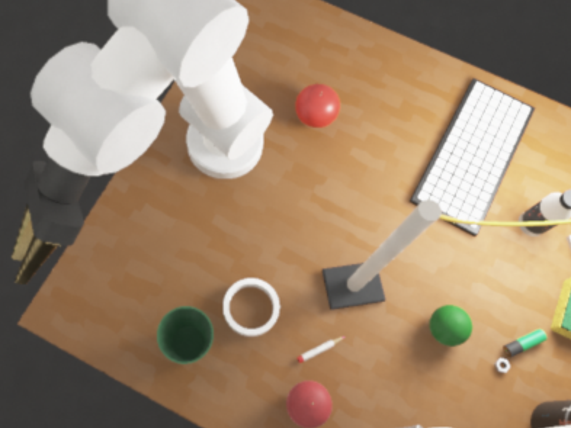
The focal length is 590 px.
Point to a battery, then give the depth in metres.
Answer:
(525, 343), 1.010 metres

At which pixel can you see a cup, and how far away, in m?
(185, 334), 0.967 m

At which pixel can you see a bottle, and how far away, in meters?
(551,211), 1.008 meters

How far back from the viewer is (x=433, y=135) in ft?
3.753

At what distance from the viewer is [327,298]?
101.5 cm

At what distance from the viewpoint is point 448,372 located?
1.001m

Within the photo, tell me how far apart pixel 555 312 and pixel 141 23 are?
0.839 meters

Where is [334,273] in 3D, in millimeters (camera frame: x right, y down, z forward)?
(83, 101, 1018)

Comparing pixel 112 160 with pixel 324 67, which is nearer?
pixel 112 160

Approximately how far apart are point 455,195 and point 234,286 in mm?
435

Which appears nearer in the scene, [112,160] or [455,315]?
[112,160]

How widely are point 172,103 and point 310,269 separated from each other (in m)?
0.409

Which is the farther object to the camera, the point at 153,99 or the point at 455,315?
the point at 455,315

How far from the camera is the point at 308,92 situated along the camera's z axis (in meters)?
1.066

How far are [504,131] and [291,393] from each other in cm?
63.5

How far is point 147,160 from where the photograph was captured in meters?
1.064

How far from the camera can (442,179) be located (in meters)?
1.099

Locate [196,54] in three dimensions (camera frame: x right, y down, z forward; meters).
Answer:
(-0.094, -0.169, 0.610)

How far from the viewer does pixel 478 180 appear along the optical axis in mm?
1103

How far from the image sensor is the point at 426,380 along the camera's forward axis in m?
0.992
